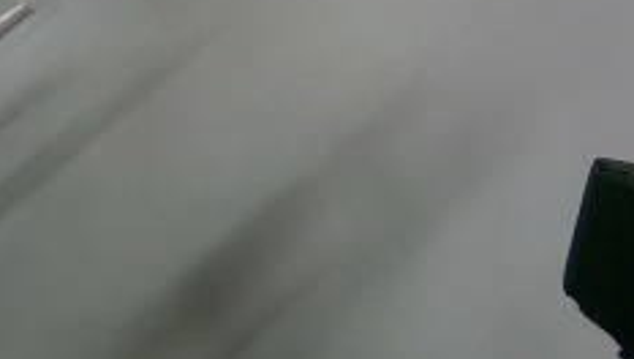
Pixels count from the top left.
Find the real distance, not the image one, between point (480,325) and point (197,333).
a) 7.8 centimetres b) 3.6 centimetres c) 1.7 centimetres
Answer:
a
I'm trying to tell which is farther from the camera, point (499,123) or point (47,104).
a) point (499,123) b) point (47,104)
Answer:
a
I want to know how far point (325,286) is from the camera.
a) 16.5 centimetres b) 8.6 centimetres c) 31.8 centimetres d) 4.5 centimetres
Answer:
a
